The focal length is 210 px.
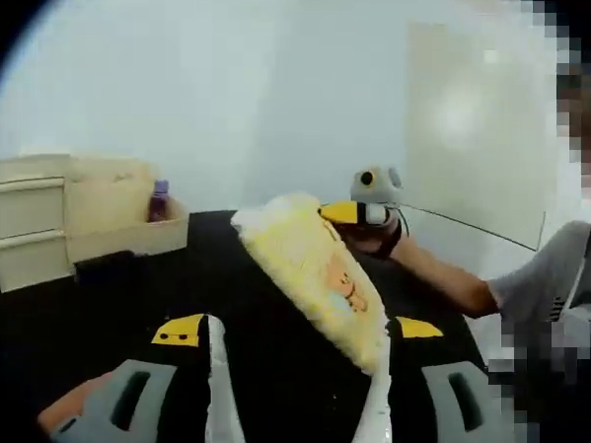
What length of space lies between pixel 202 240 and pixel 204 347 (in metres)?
0.339

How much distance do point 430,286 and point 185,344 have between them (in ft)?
1.181

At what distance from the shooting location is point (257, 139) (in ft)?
2.265

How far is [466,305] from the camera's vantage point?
0.250m

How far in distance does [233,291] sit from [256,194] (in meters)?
0.515

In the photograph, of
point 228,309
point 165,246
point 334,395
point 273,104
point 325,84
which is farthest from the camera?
point 273,104

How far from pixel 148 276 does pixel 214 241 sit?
185 millimetres

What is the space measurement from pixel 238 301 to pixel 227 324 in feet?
0.142

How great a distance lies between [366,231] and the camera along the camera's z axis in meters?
0.283

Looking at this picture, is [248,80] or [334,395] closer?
[334,395]

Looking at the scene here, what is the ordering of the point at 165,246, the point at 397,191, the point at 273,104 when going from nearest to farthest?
the point at 397,191
the point at 165,246
the point at 273,104

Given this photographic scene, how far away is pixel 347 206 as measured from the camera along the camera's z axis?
0.793 ft

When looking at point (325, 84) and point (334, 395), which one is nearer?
point (334, 395)

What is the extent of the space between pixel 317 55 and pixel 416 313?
2.588 ft

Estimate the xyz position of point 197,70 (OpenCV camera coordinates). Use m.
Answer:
(-0.260, -0.405, 0.406)

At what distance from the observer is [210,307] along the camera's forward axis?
197 mm

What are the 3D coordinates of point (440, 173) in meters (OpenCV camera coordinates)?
(0.407, -0.138, 0.475)

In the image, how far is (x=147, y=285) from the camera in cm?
19.3

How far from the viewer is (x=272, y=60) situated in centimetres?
62.3

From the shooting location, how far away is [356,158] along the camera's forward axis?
570 mm

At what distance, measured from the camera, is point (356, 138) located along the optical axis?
561 mm

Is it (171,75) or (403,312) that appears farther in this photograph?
(171,75)

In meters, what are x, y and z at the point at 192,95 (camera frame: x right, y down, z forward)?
(-0.271, -0.336, 0.432)
